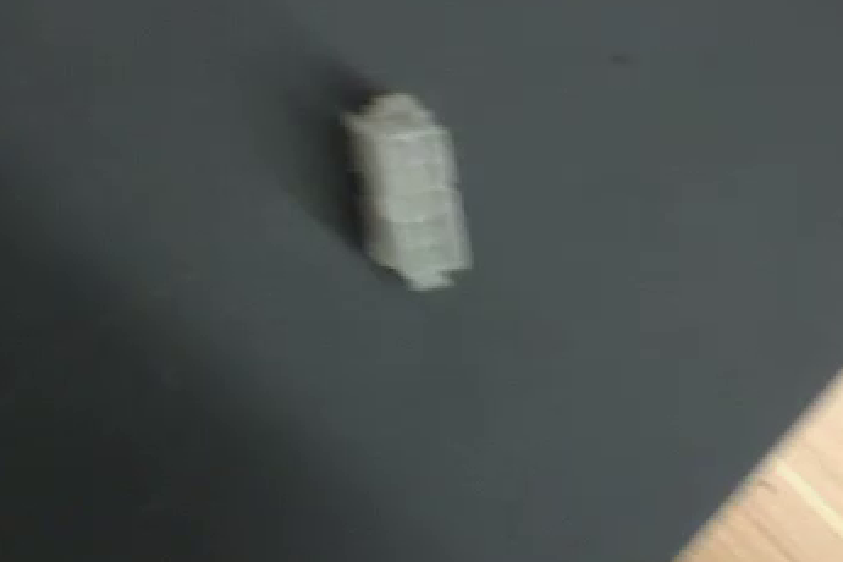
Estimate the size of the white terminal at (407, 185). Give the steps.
Physical size ~ 3.2 cm
Edges: (392, 94), (425, 289)
Size in the image = sqrt((425 - 392)**2 + (289 - 94)**2) = 198 px
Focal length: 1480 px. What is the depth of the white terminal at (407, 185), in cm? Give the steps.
Depth = focal length * physical size / size in the image = 1480 * 3.2 / 198 = 23.9 cm
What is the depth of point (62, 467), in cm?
24.8
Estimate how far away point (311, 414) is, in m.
0.258
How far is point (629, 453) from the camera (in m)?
0.279
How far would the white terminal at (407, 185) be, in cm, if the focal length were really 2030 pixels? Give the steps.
Depth = focal length * physical size / size in the image = 2030 * 3.2 / 198 = 32.8 cm
